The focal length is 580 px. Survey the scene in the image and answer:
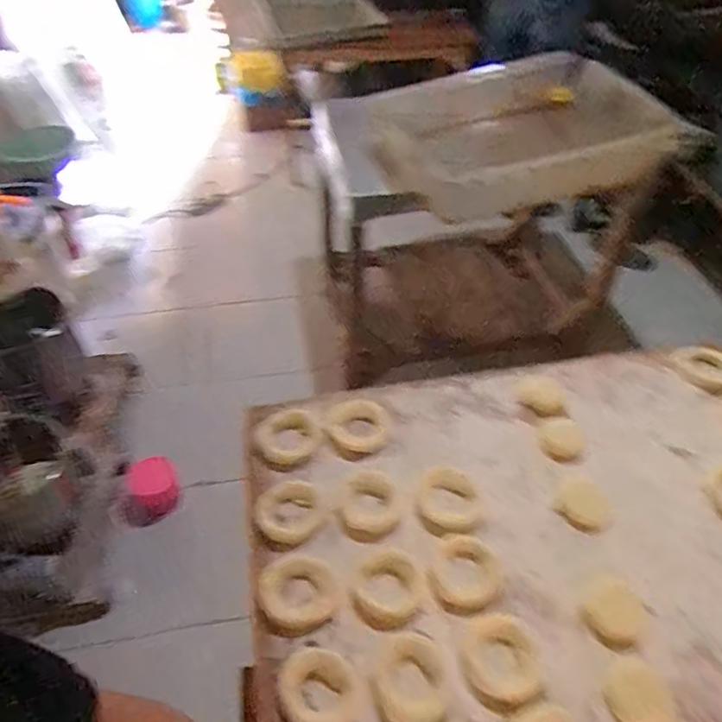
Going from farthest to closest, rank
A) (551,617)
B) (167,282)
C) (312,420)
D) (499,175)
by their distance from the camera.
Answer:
(167,282), (499,175), (312,420), (551,617)

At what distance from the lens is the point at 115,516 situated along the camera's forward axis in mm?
1581

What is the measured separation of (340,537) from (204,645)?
1105 mm

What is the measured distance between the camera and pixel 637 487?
593 mm

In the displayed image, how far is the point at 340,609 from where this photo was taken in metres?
0.507

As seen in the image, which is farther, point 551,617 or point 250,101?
point 250,101

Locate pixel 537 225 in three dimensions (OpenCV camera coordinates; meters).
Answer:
(0.648, -0.496, 2.119)

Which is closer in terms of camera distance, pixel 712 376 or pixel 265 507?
pixel 265 507

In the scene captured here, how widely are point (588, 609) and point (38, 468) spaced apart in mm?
1268

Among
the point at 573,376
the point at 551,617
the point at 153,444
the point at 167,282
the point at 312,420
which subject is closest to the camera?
the point at 551,617

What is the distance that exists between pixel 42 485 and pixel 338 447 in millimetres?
1037

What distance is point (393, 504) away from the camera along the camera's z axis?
57.7cm

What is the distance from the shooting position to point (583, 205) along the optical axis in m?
2.093

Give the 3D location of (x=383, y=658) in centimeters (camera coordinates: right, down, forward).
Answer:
(1.8, 24.8, 48.2)

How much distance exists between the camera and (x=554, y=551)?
1.788 ft

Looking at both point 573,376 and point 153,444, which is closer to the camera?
point 573,376

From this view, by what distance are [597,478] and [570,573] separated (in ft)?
0.358

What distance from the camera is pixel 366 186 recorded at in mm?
1688

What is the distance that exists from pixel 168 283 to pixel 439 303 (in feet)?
3.639

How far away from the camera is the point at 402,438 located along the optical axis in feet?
2.082

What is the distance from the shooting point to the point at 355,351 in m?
2.357

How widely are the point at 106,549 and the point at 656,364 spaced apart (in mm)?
1424

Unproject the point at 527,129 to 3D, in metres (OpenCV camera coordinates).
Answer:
(0.518, -0.720, 1.800)
